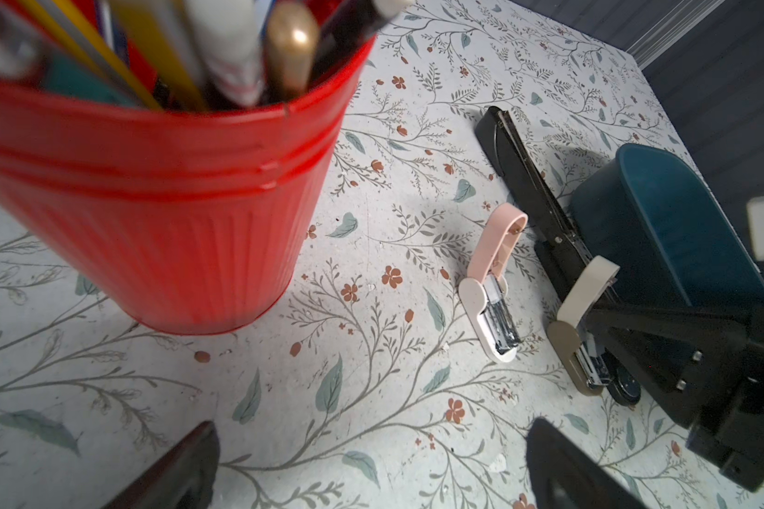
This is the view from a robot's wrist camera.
Input: The red bucket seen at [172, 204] sideways from the fingers: how far? In m, please.
Output: left 0.039 m
